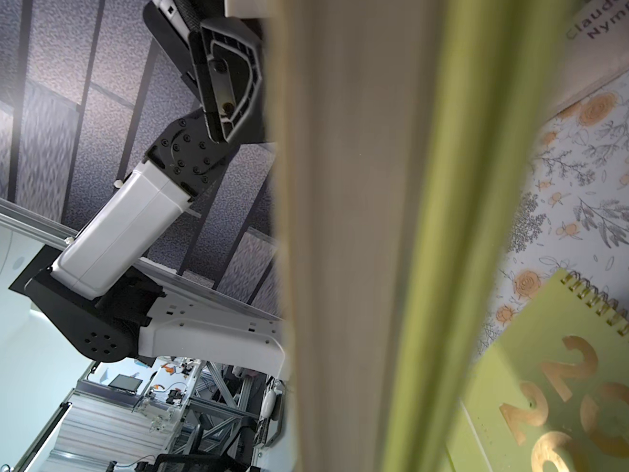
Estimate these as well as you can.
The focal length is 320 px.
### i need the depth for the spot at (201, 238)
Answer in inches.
29.6

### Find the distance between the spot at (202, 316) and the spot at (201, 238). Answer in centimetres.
35.1

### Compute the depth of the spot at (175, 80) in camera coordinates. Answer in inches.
23.2

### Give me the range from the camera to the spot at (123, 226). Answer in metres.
0.354

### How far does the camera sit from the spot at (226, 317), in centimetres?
44.5

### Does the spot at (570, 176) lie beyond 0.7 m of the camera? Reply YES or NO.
NO

